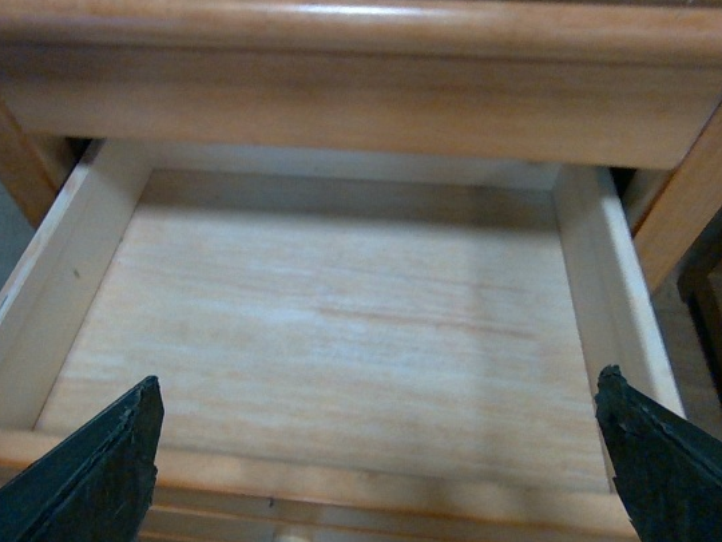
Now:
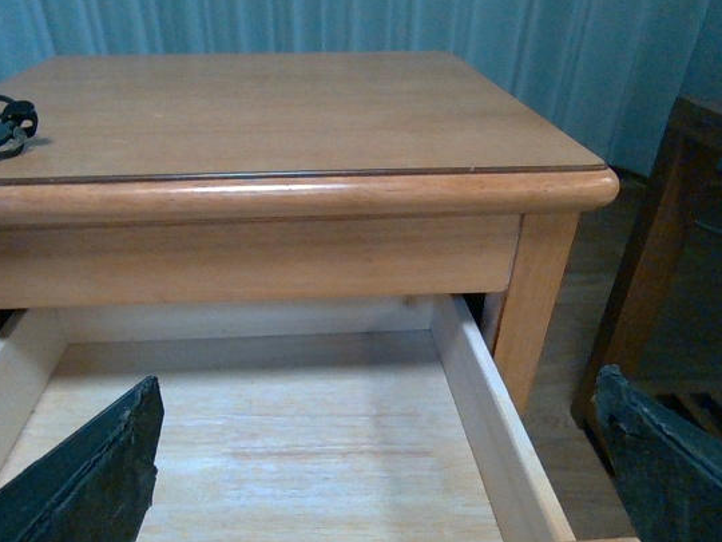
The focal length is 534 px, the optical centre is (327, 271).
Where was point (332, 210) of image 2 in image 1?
[475, 49]
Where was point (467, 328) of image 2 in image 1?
[607, 204]
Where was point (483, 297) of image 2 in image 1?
[638, 170]
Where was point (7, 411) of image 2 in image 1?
[96, 240]
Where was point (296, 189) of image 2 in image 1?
[432, 16]
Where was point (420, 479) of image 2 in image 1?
[518, 363]
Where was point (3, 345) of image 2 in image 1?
[87, 173]
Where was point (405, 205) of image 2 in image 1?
[578, 49]
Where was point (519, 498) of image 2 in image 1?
hidden
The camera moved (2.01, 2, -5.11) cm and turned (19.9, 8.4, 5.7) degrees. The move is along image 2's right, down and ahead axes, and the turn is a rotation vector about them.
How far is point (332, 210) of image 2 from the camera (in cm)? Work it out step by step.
Same point in image 1: (475, 49)
Lens distortion: small
Corrected for the turn = (475, 49) rotated by (-19.9, -8.4, -5.7) degrees = (373, 241)
Disparity in x = 373 − 332 = 41 px
Pixels from centre = 373 − 327 = 46 px
Depth = (focal length × move right − pixels from centre × move ahead) / disparity = (534 × 2.01 − 46 × (-5.11)) / 41 = (1073.34 − (-235.06)) / 41 = 1308.4 / 41 = 31.9 cm
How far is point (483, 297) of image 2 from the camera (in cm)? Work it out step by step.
Same point in image 1: (638, 170)
Lens distortion: small
Corrected for the turn = (638, 170) rotated by (-19.9, -8.4, -5.7) degrees = (536, 333)
Disparity in x = 536 − 483 = 53 px
Pixels from centre = 536 − 327 = 209 px
Depth = (focal length × move right − pixels from centre × move ahead) / disparity = (534 × 2.01 − 209 × (-5.11)) / 53 = (1073.34 − (-1067.99)) / 53 = 2141.33 / 53 = 40.4 cm
